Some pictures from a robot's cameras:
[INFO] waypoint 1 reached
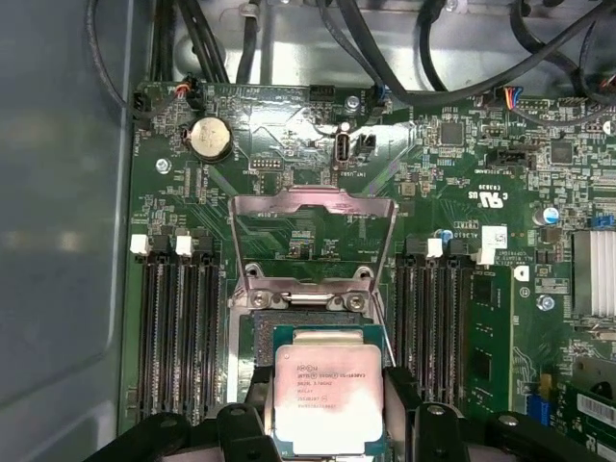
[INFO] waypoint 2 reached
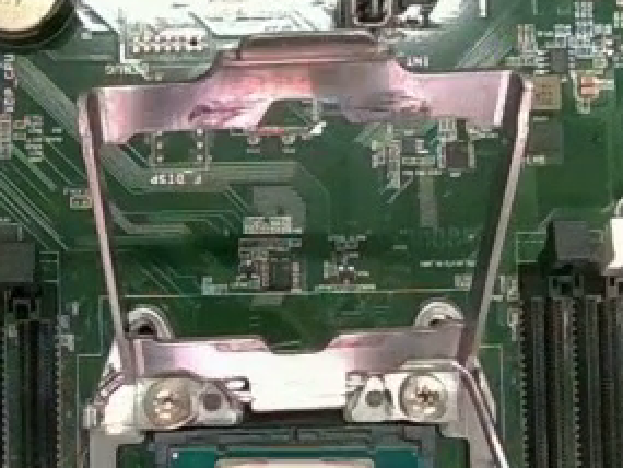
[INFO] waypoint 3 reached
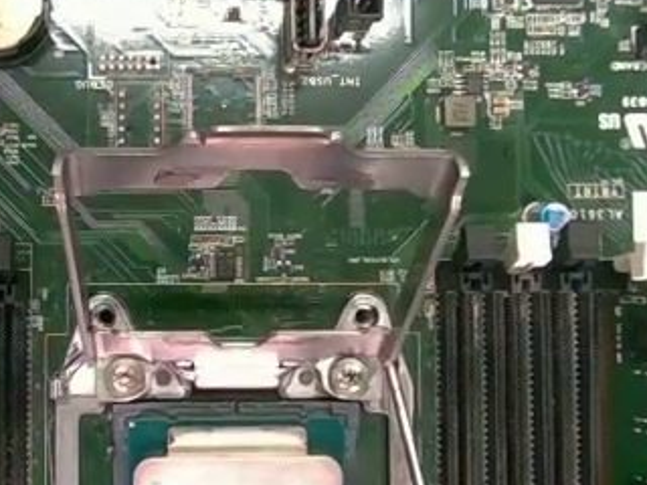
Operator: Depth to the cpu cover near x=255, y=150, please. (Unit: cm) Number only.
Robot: 17.4
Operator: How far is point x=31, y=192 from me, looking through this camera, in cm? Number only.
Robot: 16.5
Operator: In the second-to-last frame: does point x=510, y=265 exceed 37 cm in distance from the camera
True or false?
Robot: False.
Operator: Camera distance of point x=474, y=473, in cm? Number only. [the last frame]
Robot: 17.7
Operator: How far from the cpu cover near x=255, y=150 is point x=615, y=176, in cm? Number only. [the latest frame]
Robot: 8.0
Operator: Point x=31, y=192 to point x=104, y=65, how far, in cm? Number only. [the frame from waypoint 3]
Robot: 3.2
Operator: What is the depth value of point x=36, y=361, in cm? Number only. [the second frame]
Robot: 15.7
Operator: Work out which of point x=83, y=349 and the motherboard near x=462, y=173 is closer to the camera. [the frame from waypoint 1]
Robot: point x=83, y=349
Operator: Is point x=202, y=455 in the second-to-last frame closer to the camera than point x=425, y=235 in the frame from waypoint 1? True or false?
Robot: True.
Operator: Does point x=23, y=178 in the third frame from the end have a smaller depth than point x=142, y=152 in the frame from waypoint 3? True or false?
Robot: True.
